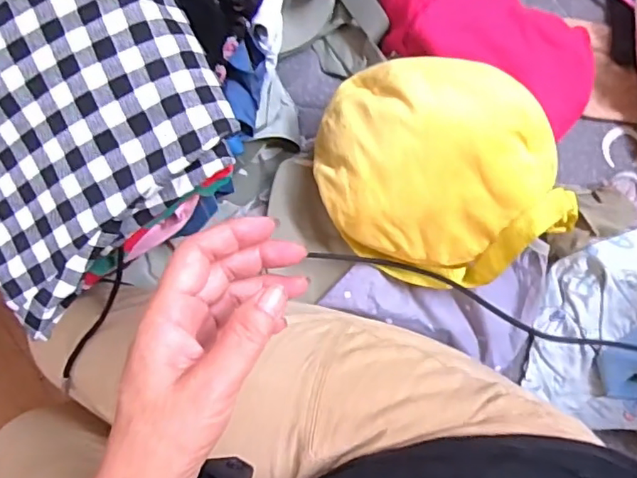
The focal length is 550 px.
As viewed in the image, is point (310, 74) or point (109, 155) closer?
point (109, 155)

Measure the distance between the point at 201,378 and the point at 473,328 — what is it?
309 mm

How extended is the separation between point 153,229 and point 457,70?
0.865 feet

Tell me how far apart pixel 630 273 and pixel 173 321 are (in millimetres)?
383

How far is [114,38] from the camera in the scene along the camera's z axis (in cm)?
34.2

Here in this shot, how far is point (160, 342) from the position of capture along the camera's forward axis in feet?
0.894

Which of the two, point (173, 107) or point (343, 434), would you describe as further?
point (343, 434)

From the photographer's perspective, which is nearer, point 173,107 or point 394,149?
point 173,107

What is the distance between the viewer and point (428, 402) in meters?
0.389

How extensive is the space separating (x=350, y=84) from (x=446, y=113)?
9.3cm

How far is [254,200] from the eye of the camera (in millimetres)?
539

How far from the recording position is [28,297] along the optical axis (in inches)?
15.29

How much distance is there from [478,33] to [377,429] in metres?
0.314

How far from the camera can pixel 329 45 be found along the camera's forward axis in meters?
0.520

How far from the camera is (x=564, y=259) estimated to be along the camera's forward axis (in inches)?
19.13

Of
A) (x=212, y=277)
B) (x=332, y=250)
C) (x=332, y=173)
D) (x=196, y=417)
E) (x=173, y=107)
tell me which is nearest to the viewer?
(x=196, y=417)

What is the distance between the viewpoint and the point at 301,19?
509 mm

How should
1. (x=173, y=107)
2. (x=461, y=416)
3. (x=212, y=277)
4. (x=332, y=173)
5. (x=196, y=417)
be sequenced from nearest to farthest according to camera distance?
(x=196, y=417) < (x=212, y=277) < (x=173, y=107) < (x=461, y=416) < (x=332, y=173)

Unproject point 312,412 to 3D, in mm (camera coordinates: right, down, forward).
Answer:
(-4, 125, 398)

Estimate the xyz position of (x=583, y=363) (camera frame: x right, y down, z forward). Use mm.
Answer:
(234, 110, 488)

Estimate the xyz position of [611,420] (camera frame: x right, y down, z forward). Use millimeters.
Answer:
(255, 158, 480)

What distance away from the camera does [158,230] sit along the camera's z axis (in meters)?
0.443

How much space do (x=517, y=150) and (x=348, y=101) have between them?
0.135m
